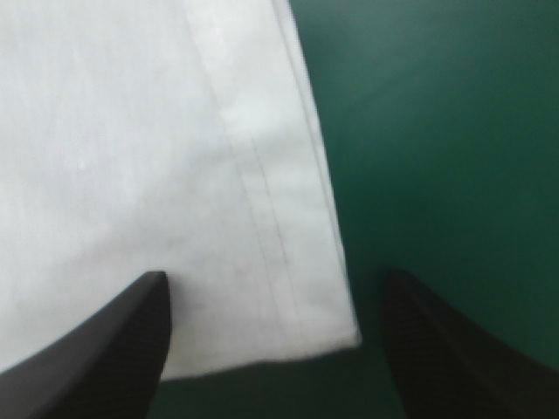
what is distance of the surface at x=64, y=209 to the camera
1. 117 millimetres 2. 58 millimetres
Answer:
1.
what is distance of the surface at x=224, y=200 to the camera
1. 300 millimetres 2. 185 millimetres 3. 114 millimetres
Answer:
3.
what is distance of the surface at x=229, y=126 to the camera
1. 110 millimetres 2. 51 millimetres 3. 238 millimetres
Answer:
1.
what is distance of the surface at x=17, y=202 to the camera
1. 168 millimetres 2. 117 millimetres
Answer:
2.
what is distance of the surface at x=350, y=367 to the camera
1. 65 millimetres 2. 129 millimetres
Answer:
2.
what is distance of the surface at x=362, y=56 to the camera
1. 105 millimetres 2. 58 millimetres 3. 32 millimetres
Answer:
1.
